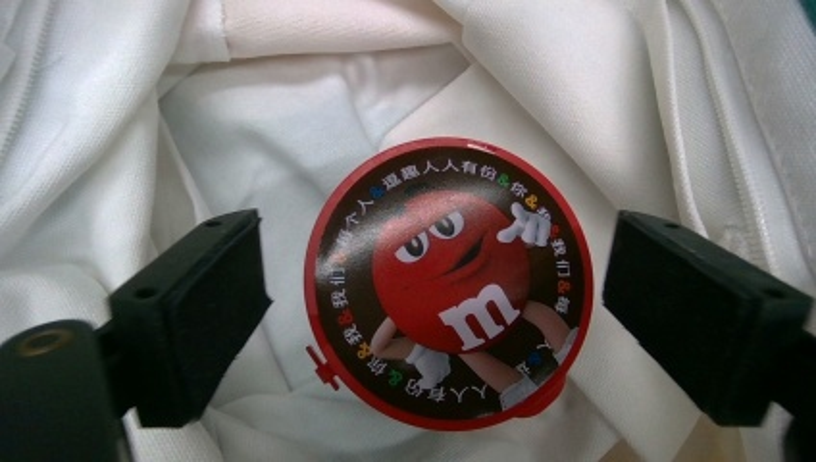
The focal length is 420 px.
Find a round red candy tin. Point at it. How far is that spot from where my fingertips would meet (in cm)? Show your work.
Where the fingertips would meet: at (445, 238), depth ~ 11.2 cm
Round red candy tin: at (449, 270), depth ~ 8.9 cm
Forward = object depth - fingertip depth = 8.9 - 11.2 = -2.3 cm
Right of the fingertips ~ -0.1 cm
Down from the fingertips ~ 0.6 cm
Total distance = sqrt(forward**2 + right**2 + down**2) = sqrt((-2.3)**2 + (-0.1)**2 + 0.6**2) = 2.4 cm
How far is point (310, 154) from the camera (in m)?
0.167
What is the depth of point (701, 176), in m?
0.117
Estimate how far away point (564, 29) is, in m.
0.142
